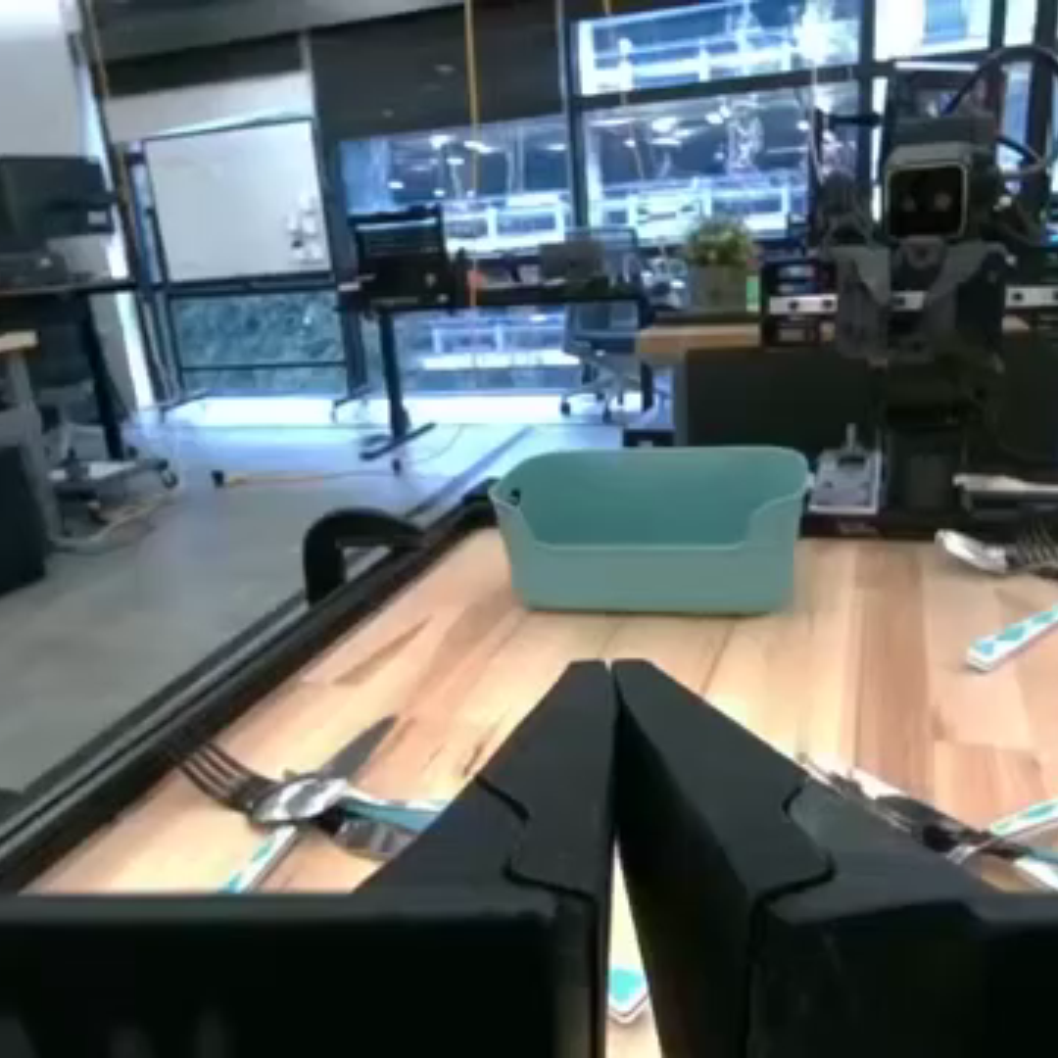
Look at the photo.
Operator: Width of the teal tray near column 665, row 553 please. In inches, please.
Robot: Looks like 7.3 inches.
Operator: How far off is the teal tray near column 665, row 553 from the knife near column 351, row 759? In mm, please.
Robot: It comes to 234 millimeters.
